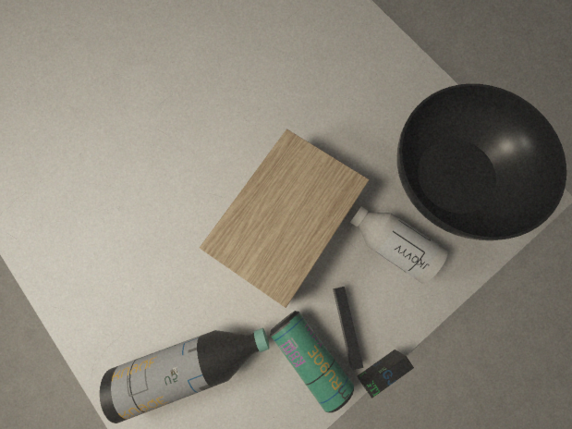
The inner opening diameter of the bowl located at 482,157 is 0.235 meters.
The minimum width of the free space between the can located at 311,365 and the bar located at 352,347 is 0.012 meters.
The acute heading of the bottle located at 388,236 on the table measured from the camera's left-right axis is 35 degrees.
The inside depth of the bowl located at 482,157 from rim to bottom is 0.073 meters.
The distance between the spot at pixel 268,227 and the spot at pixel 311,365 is 0.194 meters.
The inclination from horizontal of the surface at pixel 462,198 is 0 degrees.
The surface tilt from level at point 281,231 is 0 degrees.
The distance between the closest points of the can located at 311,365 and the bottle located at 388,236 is 0.142 meters.
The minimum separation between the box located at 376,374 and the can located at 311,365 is 0.011 meters.
